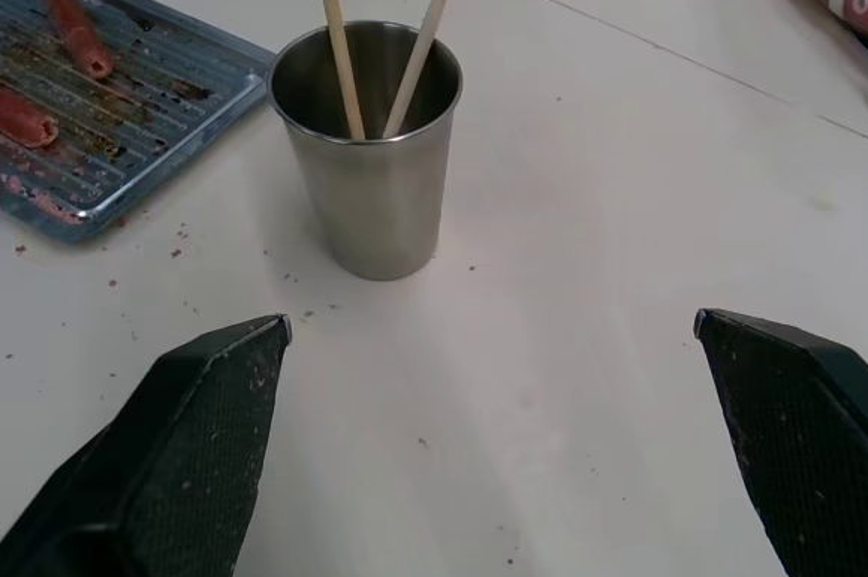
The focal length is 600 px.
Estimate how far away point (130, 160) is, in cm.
27.7
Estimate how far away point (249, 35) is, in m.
0.344
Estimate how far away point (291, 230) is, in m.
0.267
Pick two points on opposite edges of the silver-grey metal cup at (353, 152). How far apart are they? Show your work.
Actual span ≈ 9.5 cm
Edge pixels: (336, 259), (375, 22)
Apparent span = √((375 − 336)² + (259 − 22)²) = 240 px
